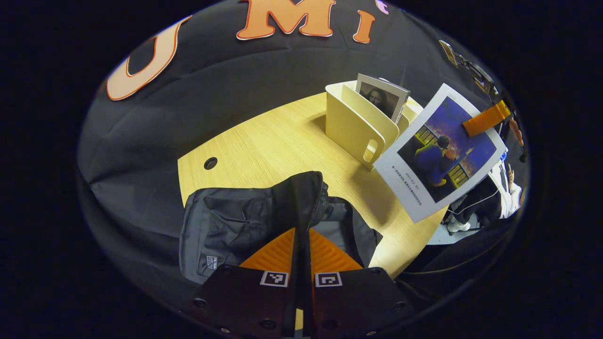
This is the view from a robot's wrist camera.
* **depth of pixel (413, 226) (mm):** 316
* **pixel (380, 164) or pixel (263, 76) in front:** pixel (380, 164)
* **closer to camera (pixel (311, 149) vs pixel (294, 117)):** pixel (311, 149)
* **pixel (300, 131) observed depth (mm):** 541
